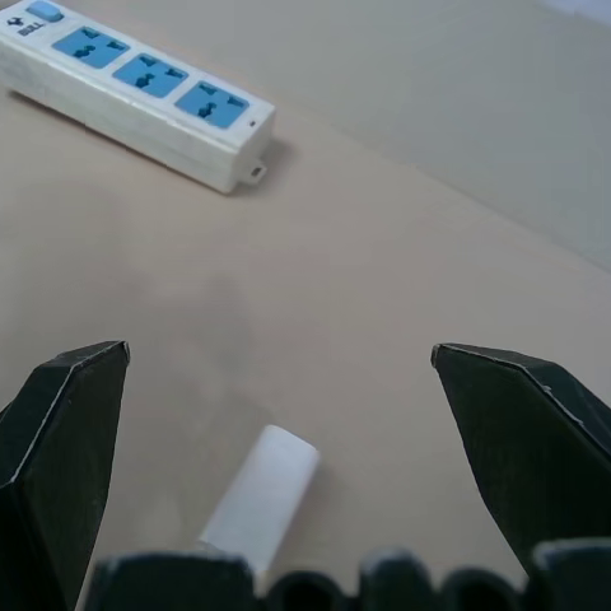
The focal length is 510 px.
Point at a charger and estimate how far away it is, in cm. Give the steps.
Location: (261, 500)
Endpoints: (233, 480), (293, 517)
Apparent span = √((293 − 233)² + (517 − 480)²) = 70 px
Real span ≈ 2.8 cm
Depth = focal length × real span / apparent span = 510 × 2.8 / 70 = 20.4 cm
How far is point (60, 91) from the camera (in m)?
0.300
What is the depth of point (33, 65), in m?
0.296
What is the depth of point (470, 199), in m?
0.360
